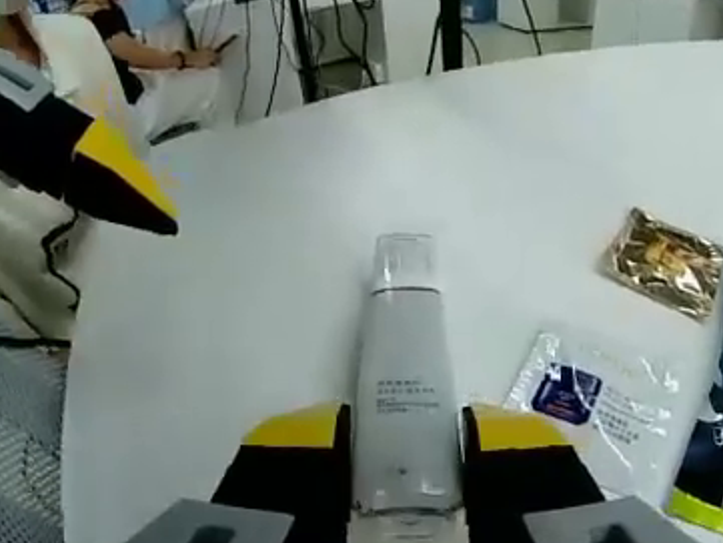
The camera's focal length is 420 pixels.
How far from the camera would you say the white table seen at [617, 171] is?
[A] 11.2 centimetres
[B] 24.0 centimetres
[B] 24.0 centimetres
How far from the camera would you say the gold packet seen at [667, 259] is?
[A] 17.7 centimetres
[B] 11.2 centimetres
[A] 17.7 centimetres
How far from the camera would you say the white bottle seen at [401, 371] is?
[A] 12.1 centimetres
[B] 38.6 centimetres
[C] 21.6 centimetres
[A] 12.1 centimetres
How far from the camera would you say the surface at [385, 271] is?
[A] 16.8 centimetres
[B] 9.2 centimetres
[A] 16.8 centimetres
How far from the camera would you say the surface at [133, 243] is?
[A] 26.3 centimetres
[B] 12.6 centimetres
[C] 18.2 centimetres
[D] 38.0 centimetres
[A] 26.3 centimetres
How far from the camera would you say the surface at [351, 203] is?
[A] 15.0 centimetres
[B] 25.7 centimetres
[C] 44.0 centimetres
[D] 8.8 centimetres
[B] 25.7 centimetres
